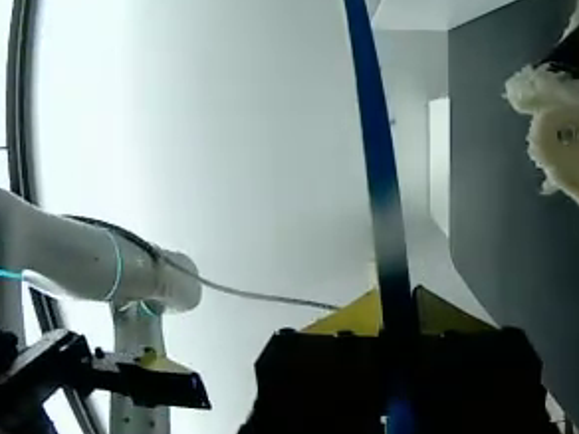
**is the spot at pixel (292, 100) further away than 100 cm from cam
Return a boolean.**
True

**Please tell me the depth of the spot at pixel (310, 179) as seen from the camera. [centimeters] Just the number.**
154.1

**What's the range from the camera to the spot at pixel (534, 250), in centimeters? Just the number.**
36.0

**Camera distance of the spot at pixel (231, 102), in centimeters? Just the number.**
150.5

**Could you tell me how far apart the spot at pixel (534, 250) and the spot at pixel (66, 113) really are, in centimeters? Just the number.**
182.7

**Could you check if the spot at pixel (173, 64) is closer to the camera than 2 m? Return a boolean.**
True

